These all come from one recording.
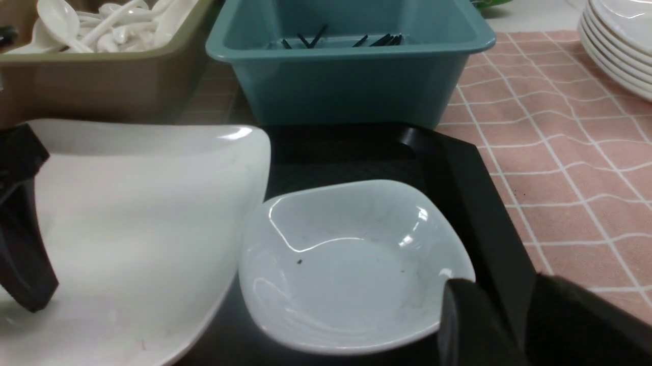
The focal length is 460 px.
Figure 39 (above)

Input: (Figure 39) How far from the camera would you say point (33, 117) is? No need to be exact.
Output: ~42 cm
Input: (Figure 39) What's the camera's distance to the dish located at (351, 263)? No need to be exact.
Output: ~30 cm
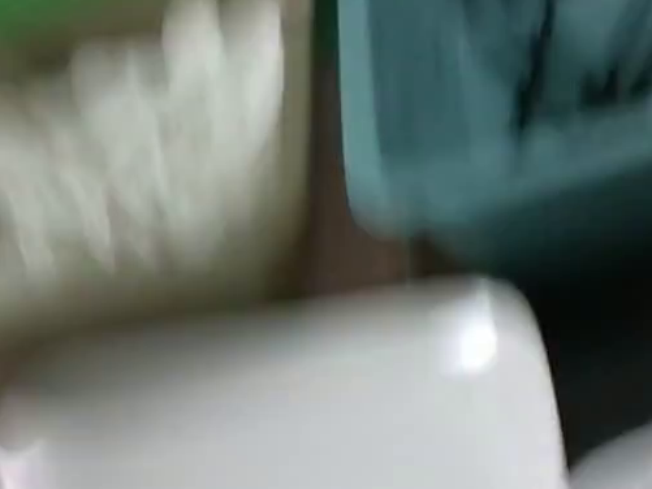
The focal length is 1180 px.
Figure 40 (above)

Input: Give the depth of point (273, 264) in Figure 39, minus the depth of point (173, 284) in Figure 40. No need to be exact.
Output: -18 cm
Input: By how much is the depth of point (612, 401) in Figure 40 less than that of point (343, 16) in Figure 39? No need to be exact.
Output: 22 cm
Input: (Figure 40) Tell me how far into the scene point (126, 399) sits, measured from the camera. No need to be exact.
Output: ~46 cm
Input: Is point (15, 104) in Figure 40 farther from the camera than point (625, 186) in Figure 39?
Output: yes
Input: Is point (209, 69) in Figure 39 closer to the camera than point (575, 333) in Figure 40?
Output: no
